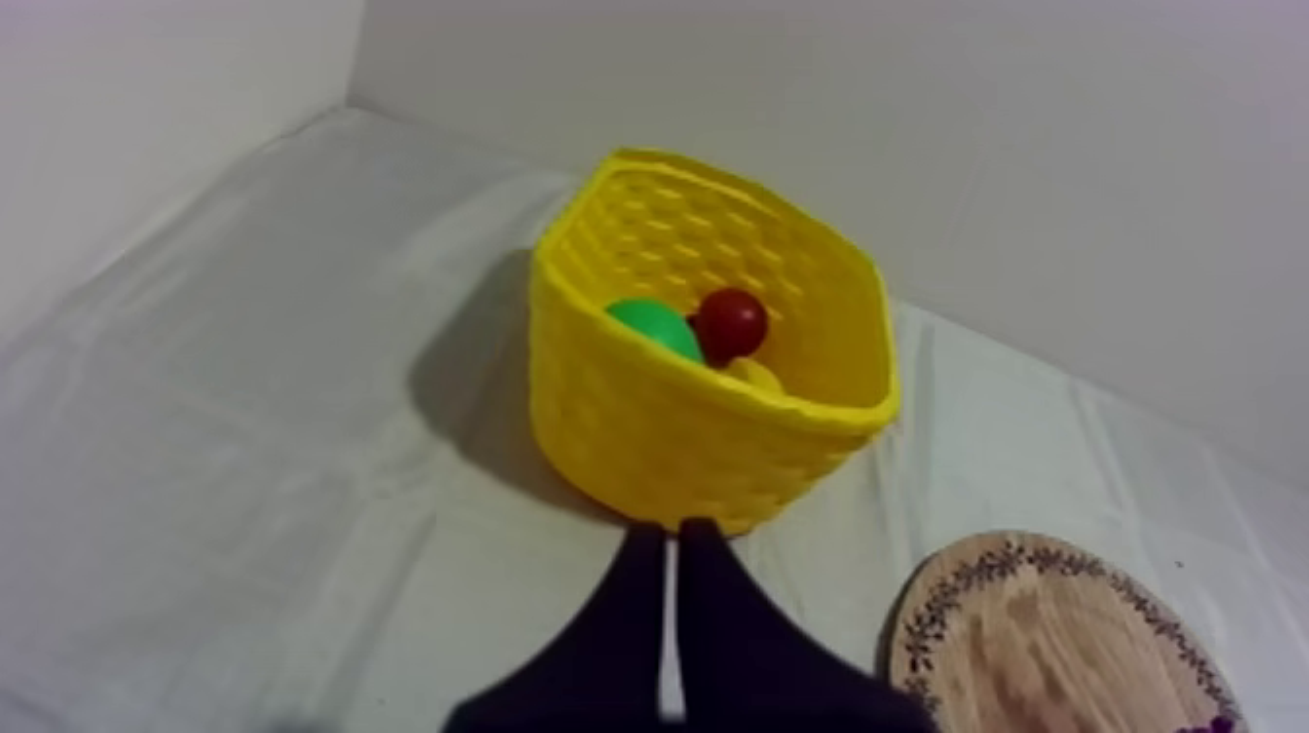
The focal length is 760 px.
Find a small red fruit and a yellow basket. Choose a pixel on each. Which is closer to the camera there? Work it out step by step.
Small red fruit: at (729, 322), depth ≈ 46.9 cm
Yellow basket: at (684, 443), depth ≈ 32.7 cm
Depths: 32.7 < 46.9
Closer: yellow basket
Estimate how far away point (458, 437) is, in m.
0.382
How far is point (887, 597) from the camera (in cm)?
38.0
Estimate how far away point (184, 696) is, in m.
0.225
